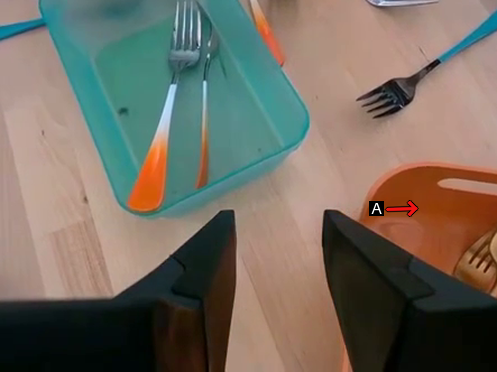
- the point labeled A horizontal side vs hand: right
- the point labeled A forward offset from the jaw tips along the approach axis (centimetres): 14
